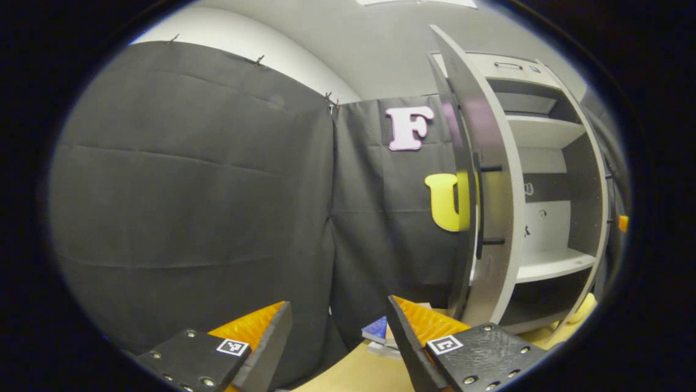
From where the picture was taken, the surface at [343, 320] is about 1001 millimetres away.
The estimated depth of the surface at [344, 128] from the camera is 1173 millimetres.
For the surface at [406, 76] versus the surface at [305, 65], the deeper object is the surface at [406, 76].
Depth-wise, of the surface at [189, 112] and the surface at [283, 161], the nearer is the surface at [189, 112].
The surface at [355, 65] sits 2143 millimetres from the camera.
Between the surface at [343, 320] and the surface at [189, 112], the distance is 1457 millimetres.
